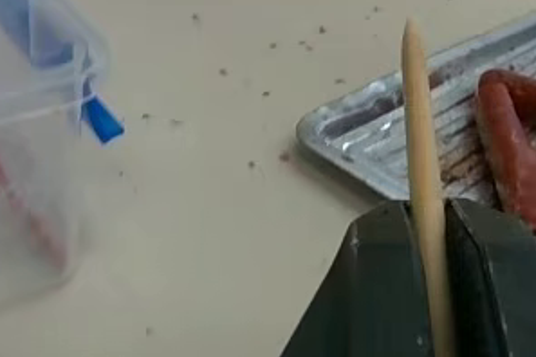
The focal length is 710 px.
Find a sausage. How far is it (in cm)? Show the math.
Position in the image: (515, 168)
Endpoints: (491, 167), (535, 151)
Size in pixels = √((535 - 491)² + (167 - 151)²) = 47 px
Physical size ≈ 1.8 cm
Distance from the camera = focal length · physical size / size in pixels = 710 · 1.8 / 47 = 27.2 cm
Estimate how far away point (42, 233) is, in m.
0.20
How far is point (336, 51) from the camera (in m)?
0.33
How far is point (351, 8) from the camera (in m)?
0.37
